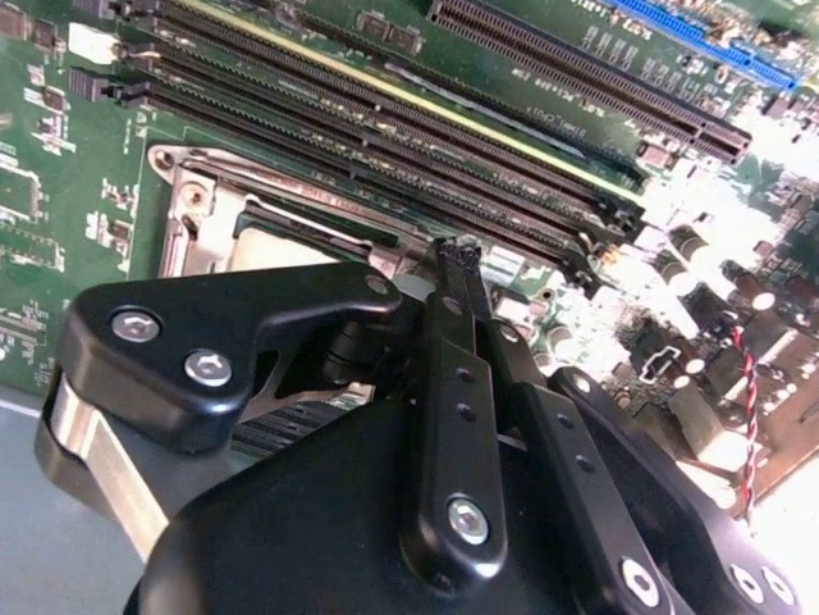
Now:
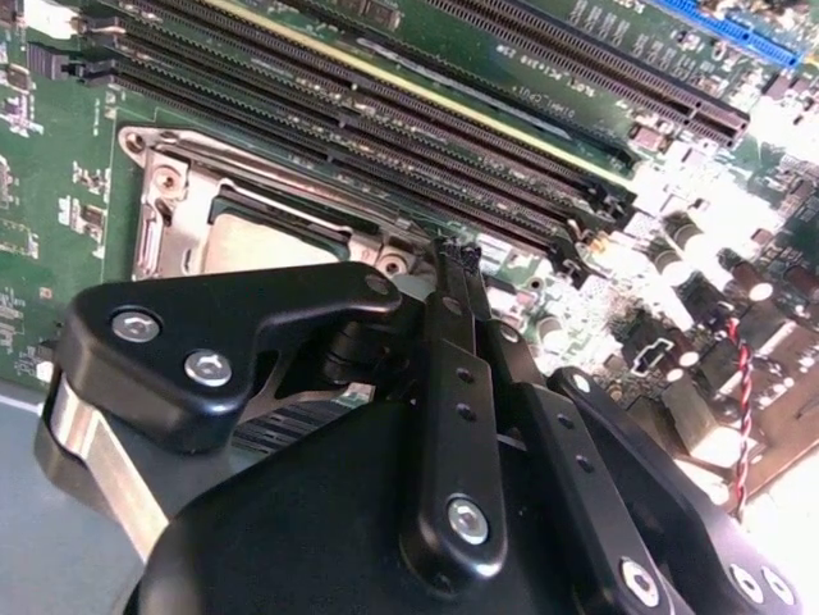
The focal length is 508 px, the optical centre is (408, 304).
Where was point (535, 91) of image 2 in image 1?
[548, 112]
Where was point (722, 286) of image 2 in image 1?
[726, 296]
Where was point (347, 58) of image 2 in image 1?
[372, 81]
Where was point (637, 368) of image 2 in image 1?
[645, 375]
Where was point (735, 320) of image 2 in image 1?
[739, 329]
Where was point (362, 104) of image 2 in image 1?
[384, 123]
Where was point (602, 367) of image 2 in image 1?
[610, 374]
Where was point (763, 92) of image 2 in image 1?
[763, 113]
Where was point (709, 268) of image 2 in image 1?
[713, 279]
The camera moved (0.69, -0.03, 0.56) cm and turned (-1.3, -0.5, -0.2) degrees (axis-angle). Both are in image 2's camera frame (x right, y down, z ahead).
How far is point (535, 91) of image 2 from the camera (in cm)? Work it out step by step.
Match in image 1: (548, 112)
Lens distortion: small
Without the rotation = (548, 112) rotated by (1.3, 0.5, 0.2) degrees = (555, 99)
Parallax in x = 555 − 535 = 20 px
Pixels from centre = 555 − 408 = 147 px
Depth = (focal length × move right − pixels from centre × move ahead) ÷ parallax = (508 × 0.69 − 147 × 0.56) ÷ 20 = (350.52 − 82.32) ÷ 20 = 268.2 ÷ 20 = 13.4 cm
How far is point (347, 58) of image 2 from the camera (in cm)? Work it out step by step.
Match in image 1: (372, 81)
Lens distortion: small
Without the rotation = (372, 81) rotated by (1.3, 0.5, 0.2) degrees = (377, 67)
Parallax in x = 377 − 347 = 30 px
Pixels from centre = 377 − 408 = -31 px
Depth = (focal length × move right − pixels from centre × move ahead) ÷ parallax = (508 × 0.69 − (-31) × 0.56) ÷ 30 = (350.52 − (-17.36)) ÷ 30 = 367.88 ÷ 30 = 12.3 cm
